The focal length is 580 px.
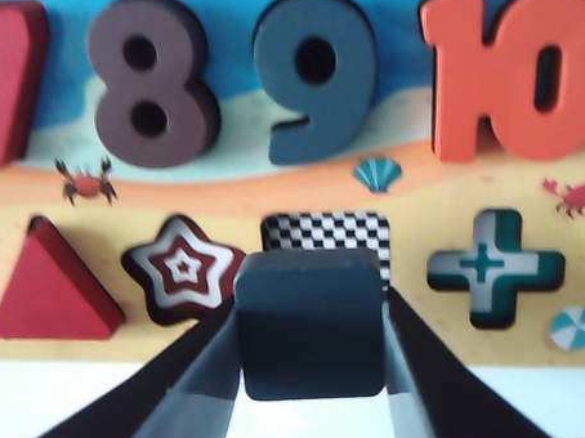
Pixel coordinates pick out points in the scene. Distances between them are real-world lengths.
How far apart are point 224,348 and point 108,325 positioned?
2.77 inches

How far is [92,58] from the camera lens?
13.8 cm

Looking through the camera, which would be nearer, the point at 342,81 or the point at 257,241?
the point at 342,81

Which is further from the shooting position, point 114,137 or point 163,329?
point 163,329

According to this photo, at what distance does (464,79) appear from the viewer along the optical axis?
0.126 metres

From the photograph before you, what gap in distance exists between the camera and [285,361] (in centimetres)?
11.8

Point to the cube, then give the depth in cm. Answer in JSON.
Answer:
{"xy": [311, 325], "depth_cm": 11.6}

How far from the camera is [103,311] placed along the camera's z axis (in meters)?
0.165

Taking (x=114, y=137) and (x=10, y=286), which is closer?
(x=114, y=137)

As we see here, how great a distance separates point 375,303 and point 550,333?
0.069 meters

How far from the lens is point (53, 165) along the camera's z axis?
0.157 meters

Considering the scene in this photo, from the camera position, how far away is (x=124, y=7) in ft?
0.436

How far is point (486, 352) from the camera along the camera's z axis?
16.0 centimetres

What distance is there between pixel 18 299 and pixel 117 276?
1.02 inches

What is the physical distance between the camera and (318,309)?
0.115 meters

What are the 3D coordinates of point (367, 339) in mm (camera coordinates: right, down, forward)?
(15, 24, 116)

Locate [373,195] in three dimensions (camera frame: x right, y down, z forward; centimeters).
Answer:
(2.0, -0.6, 14.7)

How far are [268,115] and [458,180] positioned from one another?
49mm
